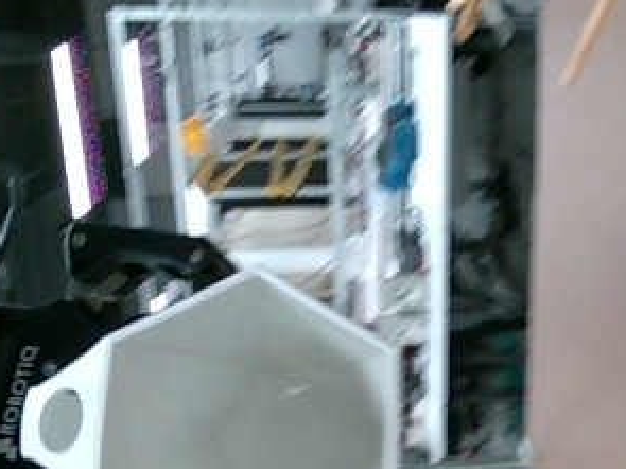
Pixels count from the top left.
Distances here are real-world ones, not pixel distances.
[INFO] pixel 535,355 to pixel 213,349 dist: 138.1 centimeters.
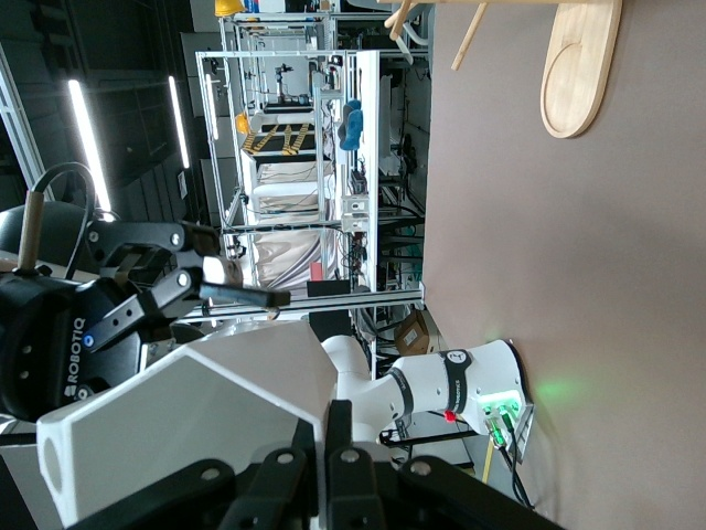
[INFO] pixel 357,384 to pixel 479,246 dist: 44.7 centimeters.
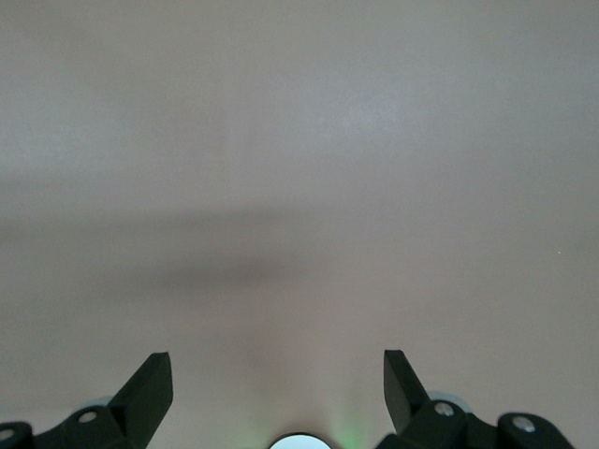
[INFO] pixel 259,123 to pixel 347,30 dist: 20.4 centimeters.
